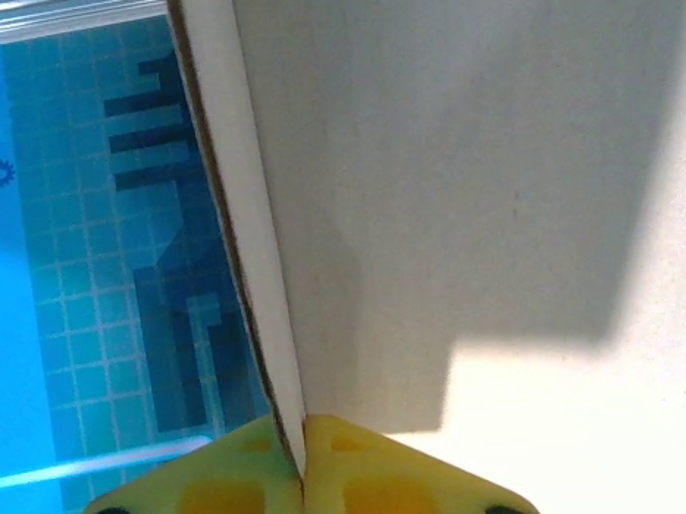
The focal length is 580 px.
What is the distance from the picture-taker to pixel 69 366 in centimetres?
59.5

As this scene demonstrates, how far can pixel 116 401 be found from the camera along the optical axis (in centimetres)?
59.7

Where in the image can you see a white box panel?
(486, 94)

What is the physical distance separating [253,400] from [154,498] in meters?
0.56

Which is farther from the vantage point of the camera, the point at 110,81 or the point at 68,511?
the point at 110,81

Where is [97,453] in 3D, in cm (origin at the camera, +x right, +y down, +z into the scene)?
(-25.8, 20.6, 59.0)

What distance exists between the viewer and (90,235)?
608 mm

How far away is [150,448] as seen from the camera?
595 mm

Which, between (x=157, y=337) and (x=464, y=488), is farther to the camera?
(x=157, y=337)

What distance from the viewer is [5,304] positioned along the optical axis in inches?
23.42

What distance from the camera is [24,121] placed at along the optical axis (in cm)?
61.2

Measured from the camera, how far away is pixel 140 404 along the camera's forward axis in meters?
0.60

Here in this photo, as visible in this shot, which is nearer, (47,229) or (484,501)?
(484,501)

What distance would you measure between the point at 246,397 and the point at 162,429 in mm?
94

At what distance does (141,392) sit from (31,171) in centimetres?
27.4

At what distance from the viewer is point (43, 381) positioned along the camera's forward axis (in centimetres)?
59.2

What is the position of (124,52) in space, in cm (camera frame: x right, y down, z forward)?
(-25.0, -23.4, 62.7)

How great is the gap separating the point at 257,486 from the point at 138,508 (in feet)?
0.05
